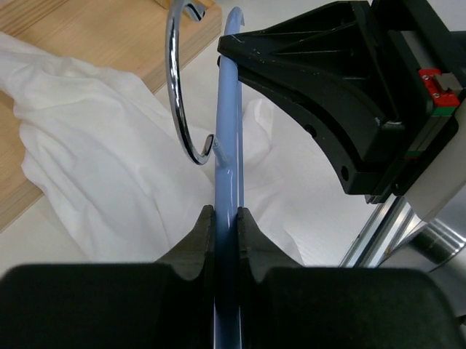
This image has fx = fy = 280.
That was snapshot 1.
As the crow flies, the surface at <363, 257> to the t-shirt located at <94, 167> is 373 mm.
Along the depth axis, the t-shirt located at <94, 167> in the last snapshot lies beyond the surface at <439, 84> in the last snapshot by 233 mm.
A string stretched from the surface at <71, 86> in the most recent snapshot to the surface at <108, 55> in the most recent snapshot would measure 133 mm.
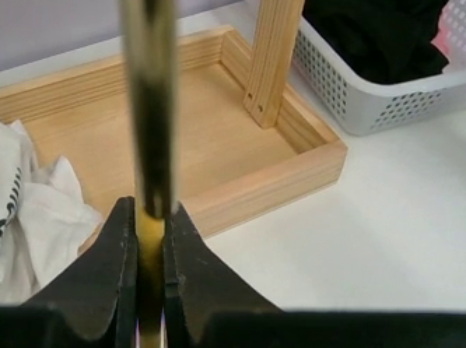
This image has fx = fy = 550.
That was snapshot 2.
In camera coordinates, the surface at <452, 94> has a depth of 608 mm.
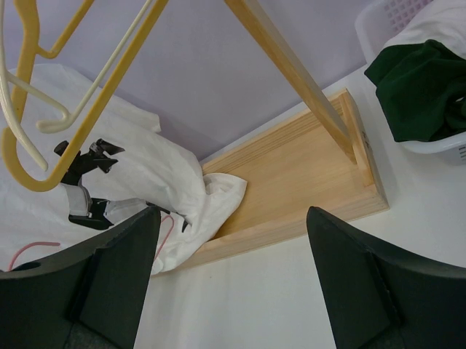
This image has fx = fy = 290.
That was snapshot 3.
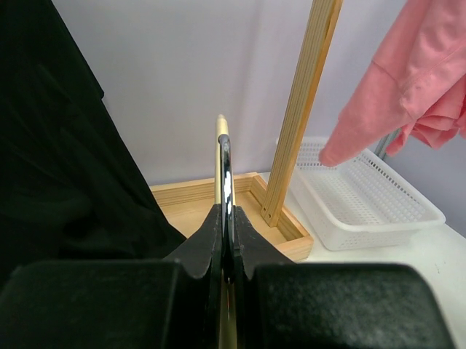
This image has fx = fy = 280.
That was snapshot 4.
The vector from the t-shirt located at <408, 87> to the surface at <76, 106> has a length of 451 mm.
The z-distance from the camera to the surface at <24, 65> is 313 mm.
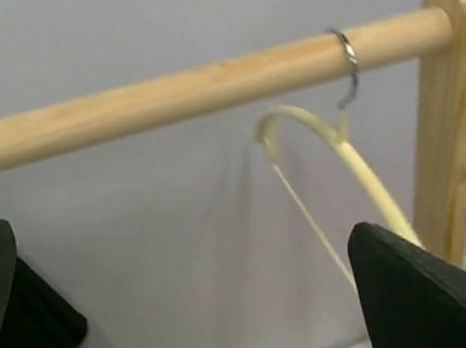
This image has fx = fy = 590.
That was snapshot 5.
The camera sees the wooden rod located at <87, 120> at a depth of 319 mm.
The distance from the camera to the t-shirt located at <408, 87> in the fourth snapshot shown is 375 mm.
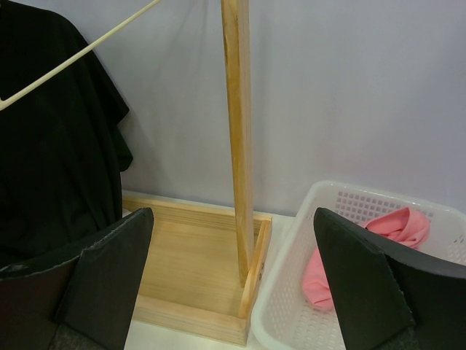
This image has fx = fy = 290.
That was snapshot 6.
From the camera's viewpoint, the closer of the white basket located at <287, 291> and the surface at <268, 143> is the white basket located at <287, 291>.
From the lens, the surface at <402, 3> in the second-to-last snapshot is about 640 mm away.
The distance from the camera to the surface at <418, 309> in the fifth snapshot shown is 111 mm.
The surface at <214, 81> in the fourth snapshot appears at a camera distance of 595 mm.
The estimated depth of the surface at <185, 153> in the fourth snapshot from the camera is 671 mm.
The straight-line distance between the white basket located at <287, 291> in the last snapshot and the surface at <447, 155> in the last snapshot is 350 mm.
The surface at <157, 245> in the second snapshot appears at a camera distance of 110 mm.
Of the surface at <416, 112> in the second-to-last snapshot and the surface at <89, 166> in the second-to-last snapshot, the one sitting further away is the surface at <416, 112> in the second-to-last snapshot.
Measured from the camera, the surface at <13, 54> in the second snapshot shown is 651 mm away.
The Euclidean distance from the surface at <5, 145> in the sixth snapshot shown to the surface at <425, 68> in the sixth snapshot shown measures 651 mm.
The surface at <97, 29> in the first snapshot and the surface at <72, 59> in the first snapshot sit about 93 mm from each other.
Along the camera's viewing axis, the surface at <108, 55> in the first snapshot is 443 mm out.
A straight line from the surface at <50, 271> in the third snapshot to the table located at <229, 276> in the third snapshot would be 504 mm long.
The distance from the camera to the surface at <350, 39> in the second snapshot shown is 600 mm.
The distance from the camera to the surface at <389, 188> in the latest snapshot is 538 mm.
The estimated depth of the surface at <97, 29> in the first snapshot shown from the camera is 454 mm.
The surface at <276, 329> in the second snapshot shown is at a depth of 35 mm.
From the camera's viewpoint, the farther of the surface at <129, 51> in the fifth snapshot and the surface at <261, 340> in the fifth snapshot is the surface at <261, 340> in the fifth snapshot.
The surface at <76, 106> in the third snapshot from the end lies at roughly 387 mm from the camera.
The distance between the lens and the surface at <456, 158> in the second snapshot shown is 631 mm.
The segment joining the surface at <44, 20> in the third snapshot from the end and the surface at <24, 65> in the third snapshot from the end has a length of 92 mm.
